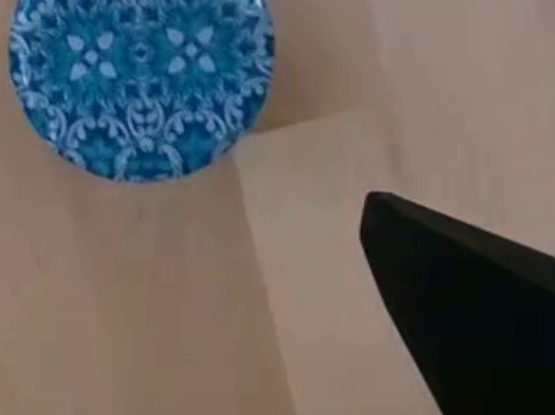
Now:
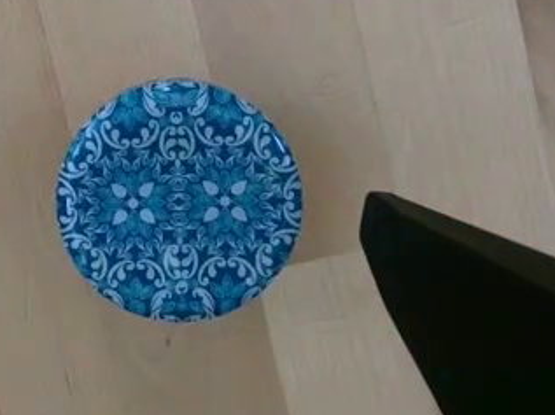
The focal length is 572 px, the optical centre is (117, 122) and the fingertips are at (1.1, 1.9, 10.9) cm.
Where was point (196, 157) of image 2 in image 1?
[158, 1]
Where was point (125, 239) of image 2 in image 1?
[84, 95]
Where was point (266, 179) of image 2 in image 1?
[235, 23]
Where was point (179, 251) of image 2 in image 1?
[143, 106]
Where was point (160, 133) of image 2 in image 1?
out of view
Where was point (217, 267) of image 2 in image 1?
[184, 121]
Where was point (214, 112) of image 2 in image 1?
out of view
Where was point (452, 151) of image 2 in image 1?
out of view
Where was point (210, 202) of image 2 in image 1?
[175, 51]
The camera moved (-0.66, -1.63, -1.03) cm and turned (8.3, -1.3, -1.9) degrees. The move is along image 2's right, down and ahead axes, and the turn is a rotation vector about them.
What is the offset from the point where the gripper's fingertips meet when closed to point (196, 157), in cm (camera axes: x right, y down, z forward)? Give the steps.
Same point in image 1: (158, 1)
Lens distortion: small
Without the rotation = (158, 1) rotated by (-8.3, 1.3, 1.9) degrees = (173, 87)
Parallax in y = 87 − 157 = -70 px
Pixels from centre = 87 − 122 = -35 px
Depth = (focal length × move down − pixels from centre × move ahead) / parallax = (572 × (-1.63) − (-35) × (-1.03)) / (-70) = (-932.36 − 36.05) / (-70) = -968.41 / (-70) = 13.8 cm
Right of the camera = (x − centre x) × depth / focal length = (196 − 117) × 13.8 / 572 = 1.9 cm
Down from the camera = (y − centre y) × depth / focal length = (157 − 122) × 13.8 / 572 = 0.8 cm
From the fingertips = (right, down, depth) − fingertips = (1.9, 0.8, 13.8) − (1.1, 1.9, 10.9) = (0.8, -1.1, 2.9) cm
Between the fingers? no
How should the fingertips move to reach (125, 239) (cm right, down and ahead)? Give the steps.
Same point in image 1: (84, 95)
Lens distortion: small
Without the rotation = (84, 95) rotated by (-8.3, 1.3, 1.9) degrees = (96, 177)
Parallax in y = 177 − 239 = -62 px
Pixels from centre = 177 − 122 = 55 px
Depth = (focal length × move down − pixels from centre × move ahead) / parallax = (572 × (-1.63) − 55 × (-1.03)) / (-62) = (-932.36 − (-56.65)) / (-62) = -875.71 / (-62) = 14.1 cm
Right of the camera = (x − centre x) × depth / focal length = (125 − 117) × 14.1 / 572 = 0.2 cm
Down from the camera = (y − centre y) × depth / focal length = (239 − 122) × 14.1 / 572 = 2.9 cm
From the fingertips = (right, down, depth) − fingertips = (0.2, 2.9, 14.1) − (1.1, 1.9, 10.9) = (-0.9, 1.0, 3.2) cm
Between the fingers? no
